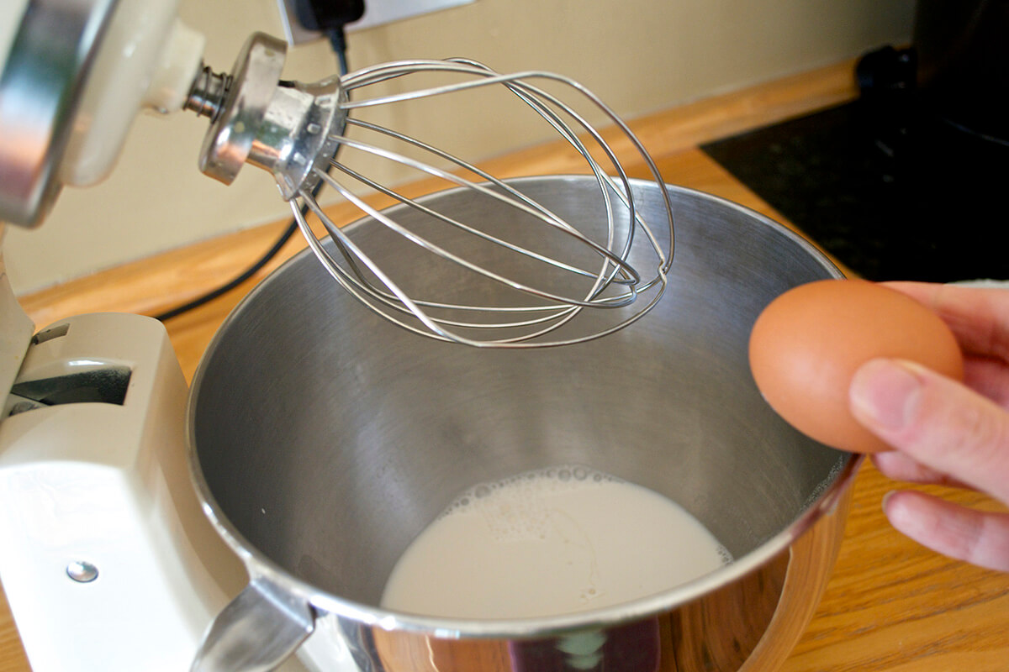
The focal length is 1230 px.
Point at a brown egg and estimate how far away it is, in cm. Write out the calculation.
Pixel: (837, 349)
Opposite edges: (753, 379), (942, 321)
Size in the image = √((942 - 753)² + (379 - 321)²) = 198 px
True size ≈ 5.5 cm
Distance from the camera = focal length · true size / size in the image = 1230 · 5.5 / 198 = 34.2 cm
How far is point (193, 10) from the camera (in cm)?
49.3
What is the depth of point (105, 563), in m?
0.35
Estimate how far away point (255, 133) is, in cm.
31.5
